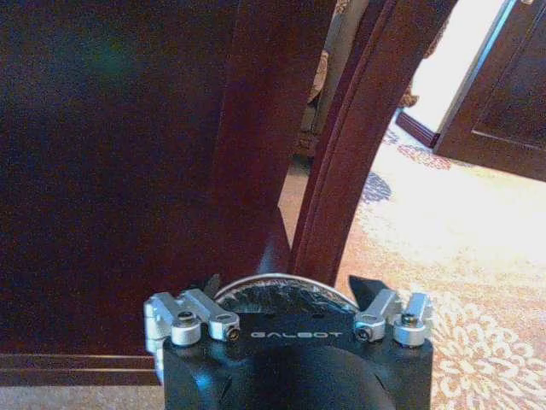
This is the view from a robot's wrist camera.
Which is further off, point (145, 164) or the curved table leg at (357, 146)? point (145, 164)
Does point (13, 272) sit beyond the 30 centimeters mark from the camera? (Y/N) Y
Point (243, 231) and the curved table leg at (357, 146): distance (centimeters)? Digits only. 40.6
